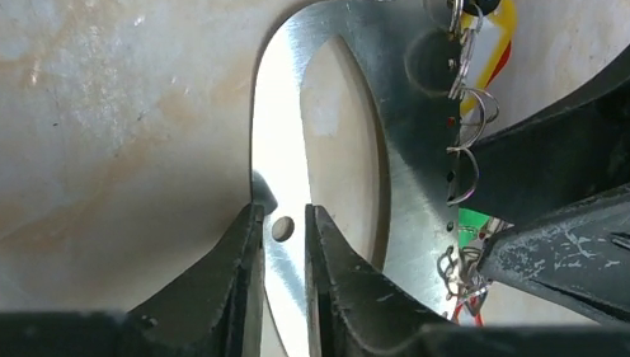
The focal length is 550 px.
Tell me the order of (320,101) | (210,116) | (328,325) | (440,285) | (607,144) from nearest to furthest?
(328,325) < (210,116) < (320,101) < (607,144) < (440,285)

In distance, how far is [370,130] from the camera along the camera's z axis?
182 mm

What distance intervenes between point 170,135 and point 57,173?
2.8 cm

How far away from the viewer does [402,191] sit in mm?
193

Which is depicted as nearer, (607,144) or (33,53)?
(33,53)

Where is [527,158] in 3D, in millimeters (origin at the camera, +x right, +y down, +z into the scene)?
(73, -7, 193)

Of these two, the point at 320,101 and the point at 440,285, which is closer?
the point at 320,101

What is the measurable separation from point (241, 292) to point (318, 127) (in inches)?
3.19

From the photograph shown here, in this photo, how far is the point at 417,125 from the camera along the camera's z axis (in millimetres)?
188

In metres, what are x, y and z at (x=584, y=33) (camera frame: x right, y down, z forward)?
(0.139, -0.075, 0.287)

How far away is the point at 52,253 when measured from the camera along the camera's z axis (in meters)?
0.117

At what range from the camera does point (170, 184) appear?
13.3cm

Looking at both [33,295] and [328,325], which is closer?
[328,325]

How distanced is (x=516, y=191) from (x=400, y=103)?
0.178 ft

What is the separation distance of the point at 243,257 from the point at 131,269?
0.038 meters

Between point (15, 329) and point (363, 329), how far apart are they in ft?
0.160

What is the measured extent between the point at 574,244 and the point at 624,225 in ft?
0.047

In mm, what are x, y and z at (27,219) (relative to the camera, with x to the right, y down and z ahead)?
(-60, 8, 111)

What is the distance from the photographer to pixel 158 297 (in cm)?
8.8

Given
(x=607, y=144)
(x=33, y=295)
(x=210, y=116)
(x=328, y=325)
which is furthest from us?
(x=607, y=144)

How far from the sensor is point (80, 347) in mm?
33

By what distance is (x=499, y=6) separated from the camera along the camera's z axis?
0.711ft

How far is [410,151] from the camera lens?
19.0cm
